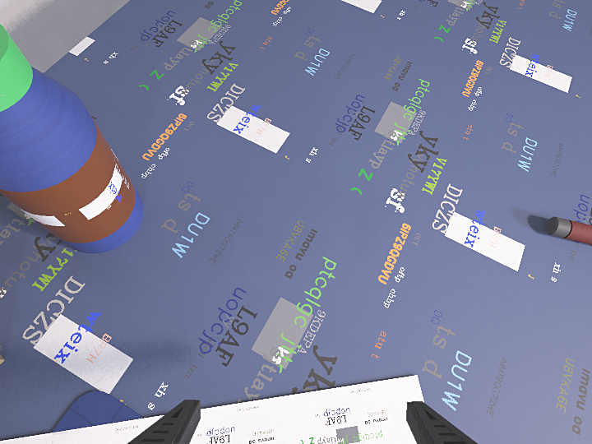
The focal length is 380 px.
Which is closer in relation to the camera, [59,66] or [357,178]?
[357,178]

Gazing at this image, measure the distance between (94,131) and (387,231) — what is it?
0.15 m

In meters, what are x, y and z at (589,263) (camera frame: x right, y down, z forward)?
(0.170, 0.024, 0.219)

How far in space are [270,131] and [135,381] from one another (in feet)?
0.53

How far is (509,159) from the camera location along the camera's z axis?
0.25m

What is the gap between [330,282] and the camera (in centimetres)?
20.4

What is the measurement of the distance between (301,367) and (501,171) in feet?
0.57

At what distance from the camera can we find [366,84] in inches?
10.53

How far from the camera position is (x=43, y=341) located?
0.18 metres

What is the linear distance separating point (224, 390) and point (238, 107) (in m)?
0.17

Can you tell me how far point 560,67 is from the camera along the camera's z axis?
0.946ft

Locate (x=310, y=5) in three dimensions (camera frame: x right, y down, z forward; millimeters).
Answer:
(11, -171, 299)

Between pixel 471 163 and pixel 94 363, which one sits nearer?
pixel 94 363

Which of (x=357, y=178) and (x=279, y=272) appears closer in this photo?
(x=279, y=272)

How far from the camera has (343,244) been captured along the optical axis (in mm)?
214

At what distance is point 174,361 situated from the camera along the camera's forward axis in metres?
0.18

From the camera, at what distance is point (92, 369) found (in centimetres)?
17.8
